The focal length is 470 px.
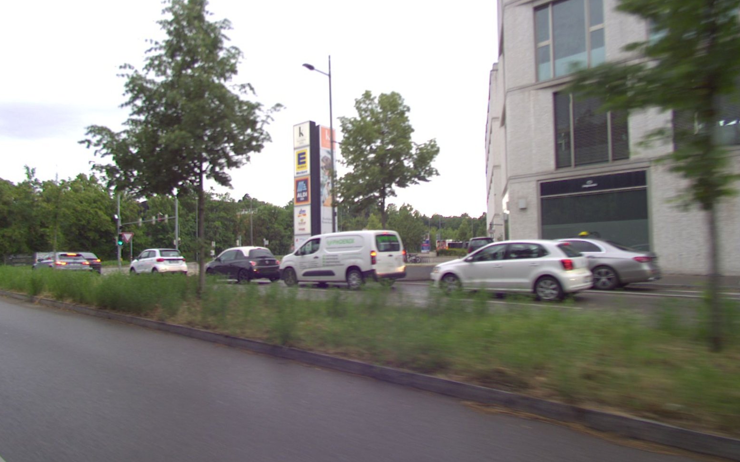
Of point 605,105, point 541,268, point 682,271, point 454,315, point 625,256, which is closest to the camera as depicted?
point 605,105

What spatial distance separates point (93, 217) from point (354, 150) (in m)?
59.6

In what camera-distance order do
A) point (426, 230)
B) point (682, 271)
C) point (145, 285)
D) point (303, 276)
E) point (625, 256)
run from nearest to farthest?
point (145, 285)
point (625, 256)
point (303, 276)
point (682, 271)
point (426, 230)

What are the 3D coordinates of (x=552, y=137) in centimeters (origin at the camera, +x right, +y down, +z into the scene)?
(787, -393, 2131)

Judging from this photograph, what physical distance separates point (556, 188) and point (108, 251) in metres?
66.3

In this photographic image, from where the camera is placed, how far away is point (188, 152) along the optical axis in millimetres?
8732

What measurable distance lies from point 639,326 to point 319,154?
27.9m

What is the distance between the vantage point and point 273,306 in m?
8.15

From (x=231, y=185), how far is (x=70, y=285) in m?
5.82

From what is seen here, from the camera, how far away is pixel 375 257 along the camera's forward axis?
1401cm

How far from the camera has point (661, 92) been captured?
4.76 meters

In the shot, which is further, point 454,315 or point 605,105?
point 454,315

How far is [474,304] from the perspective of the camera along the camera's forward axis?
745 centimetres

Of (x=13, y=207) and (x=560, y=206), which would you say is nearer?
(x=560, y=206)

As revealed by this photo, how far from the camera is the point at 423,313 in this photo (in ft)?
24.9

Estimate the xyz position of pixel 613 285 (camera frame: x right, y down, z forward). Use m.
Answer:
(6.43, 1.42, 13.13)

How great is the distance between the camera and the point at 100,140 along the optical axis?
9.91 m

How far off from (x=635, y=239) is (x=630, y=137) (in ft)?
12.7

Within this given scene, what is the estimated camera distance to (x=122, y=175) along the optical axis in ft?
31.6

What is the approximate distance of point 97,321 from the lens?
9.81 m

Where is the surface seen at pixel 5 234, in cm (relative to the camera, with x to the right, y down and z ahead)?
(-4600, 38, 5622)

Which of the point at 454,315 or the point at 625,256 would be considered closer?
the point at 454,315

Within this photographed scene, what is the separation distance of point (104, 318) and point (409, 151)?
458 inches
